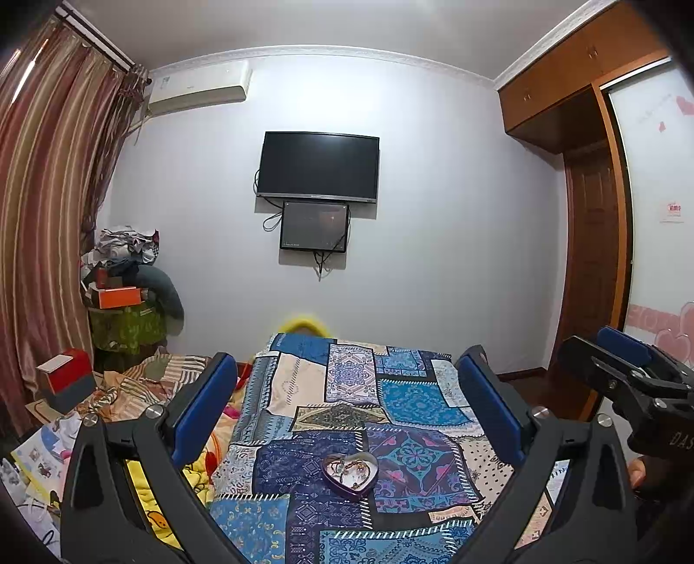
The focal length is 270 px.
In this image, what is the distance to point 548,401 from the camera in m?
1.488

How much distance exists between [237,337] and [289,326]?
38.1 cm

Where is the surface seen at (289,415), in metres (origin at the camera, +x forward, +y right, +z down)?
(0.613, -0.150, 0.351)

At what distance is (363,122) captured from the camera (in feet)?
5.128

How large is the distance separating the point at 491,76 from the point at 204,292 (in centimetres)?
281.6

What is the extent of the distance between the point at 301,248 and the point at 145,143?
159.2 cm

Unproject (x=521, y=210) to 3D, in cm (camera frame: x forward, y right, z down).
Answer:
(171.7, 135.1, -54.0)

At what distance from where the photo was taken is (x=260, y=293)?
5.353 feet

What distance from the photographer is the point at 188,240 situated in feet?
5.075

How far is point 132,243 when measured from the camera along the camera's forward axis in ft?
4.083

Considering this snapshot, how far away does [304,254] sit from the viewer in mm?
1628

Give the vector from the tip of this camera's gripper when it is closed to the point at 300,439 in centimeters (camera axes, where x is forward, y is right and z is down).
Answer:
(33.1, -9.5, 28.6)

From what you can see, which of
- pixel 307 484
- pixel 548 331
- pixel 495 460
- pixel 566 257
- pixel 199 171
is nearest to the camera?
pixel 307 484

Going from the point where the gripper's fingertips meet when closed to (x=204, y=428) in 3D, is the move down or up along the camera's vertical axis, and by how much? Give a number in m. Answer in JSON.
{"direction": "down", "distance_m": 0.022}

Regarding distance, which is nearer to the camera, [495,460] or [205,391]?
[205,391]

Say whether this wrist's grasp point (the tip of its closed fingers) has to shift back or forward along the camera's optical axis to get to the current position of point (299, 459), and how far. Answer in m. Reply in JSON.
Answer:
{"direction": "forward", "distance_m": 0.285}

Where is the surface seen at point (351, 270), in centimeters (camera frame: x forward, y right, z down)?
(166.2, 2.3, -5.8)

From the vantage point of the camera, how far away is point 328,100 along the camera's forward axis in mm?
1526

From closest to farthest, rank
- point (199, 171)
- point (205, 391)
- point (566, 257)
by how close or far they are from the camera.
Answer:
point (205, 391) < point (199, 171) < point (566, 257)

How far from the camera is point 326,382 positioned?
820 mm

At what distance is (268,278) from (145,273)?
806 mm

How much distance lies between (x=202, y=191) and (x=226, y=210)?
237 millimetres

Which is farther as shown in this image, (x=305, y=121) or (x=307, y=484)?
(x=305, y=121)

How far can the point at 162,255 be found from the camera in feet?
5.038

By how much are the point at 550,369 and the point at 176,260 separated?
3111mm

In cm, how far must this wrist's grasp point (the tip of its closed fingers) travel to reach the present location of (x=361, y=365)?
84.2

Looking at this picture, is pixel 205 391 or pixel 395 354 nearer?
pixel 205 391
